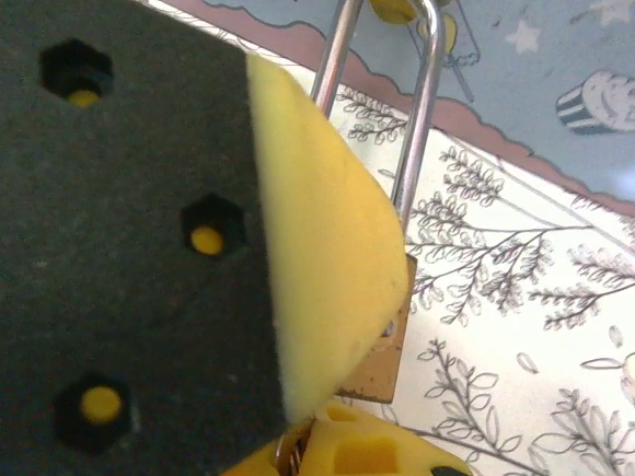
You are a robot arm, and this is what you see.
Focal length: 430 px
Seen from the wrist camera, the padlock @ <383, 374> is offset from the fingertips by 0.6 inches to the right.
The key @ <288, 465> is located 0.6 inches from the end effector's fingertips.
